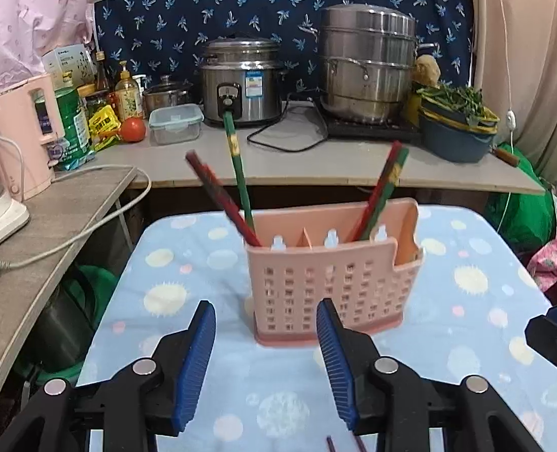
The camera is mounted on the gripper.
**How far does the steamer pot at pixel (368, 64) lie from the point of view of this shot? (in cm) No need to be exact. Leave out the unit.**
68

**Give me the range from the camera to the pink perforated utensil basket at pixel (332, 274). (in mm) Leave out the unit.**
284

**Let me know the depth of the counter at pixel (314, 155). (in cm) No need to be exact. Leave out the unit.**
71

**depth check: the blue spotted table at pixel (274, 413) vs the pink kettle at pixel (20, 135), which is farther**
pink kettle

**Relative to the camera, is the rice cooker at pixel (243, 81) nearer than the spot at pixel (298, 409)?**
no

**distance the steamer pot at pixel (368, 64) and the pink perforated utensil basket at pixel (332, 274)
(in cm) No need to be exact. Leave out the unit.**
62

